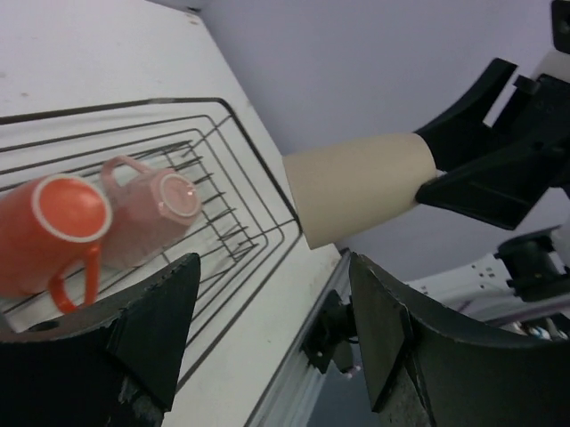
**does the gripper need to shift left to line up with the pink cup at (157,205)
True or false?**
true

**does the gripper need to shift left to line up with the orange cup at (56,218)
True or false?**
true

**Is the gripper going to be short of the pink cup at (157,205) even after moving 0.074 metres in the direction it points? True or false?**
true

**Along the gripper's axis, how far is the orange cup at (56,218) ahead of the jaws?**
8.4 centimetres

